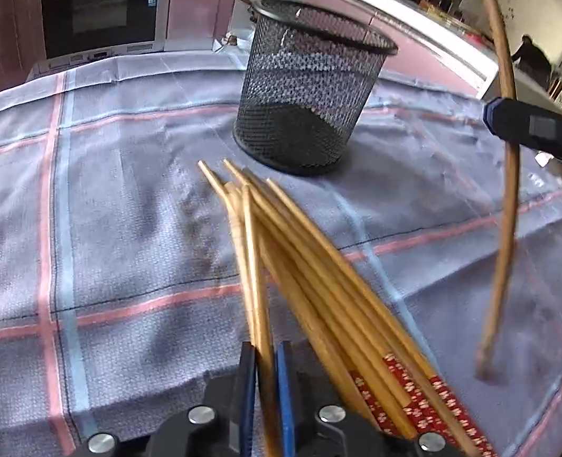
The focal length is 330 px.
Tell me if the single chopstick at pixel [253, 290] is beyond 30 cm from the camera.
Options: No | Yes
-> No
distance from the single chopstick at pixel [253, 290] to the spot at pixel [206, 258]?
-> 3.3 cm
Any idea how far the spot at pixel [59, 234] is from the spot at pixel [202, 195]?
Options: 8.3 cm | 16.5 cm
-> 8.3 cm
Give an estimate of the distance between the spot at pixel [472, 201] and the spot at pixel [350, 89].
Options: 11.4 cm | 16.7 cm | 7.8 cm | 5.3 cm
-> 16.7 cm
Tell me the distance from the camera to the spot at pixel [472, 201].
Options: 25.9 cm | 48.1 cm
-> 25.9 cm
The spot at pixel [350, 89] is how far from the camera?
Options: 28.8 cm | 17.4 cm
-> 17.4 cm
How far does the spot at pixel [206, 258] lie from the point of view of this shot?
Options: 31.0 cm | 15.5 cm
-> 15.5 cm
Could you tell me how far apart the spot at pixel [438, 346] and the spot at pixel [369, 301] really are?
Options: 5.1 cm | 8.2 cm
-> 5.1 cm
